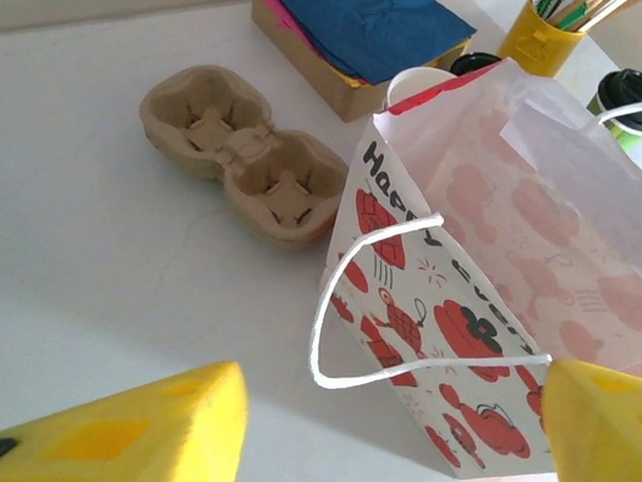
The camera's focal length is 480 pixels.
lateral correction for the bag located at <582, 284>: right 5.5 in
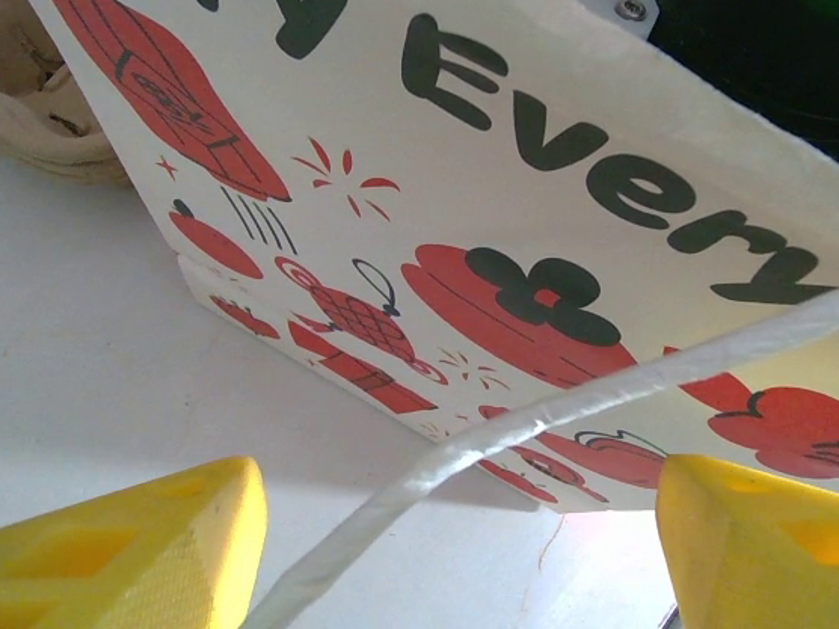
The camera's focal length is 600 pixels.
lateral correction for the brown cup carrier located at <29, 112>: left 7.1 in
